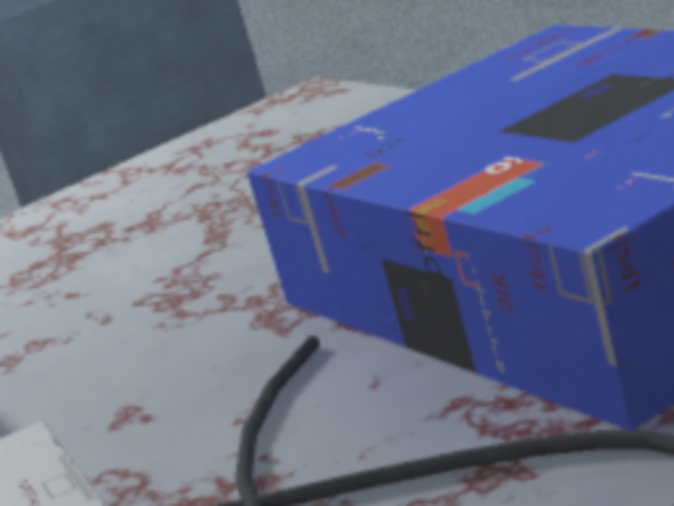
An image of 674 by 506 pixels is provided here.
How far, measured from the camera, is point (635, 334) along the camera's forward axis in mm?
434

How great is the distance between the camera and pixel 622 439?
16.90 inches

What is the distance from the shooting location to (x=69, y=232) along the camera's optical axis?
0.762 metres

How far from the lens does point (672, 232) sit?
17.12 inches

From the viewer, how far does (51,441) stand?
451 mm

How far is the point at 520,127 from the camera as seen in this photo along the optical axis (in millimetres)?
534

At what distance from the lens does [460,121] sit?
55.8 cm

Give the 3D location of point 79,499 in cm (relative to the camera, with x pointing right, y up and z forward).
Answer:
(-7.3, -7.0, 41.2)

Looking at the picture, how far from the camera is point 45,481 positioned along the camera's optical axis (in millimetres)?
428

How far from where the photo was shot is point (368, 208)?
1.671ft
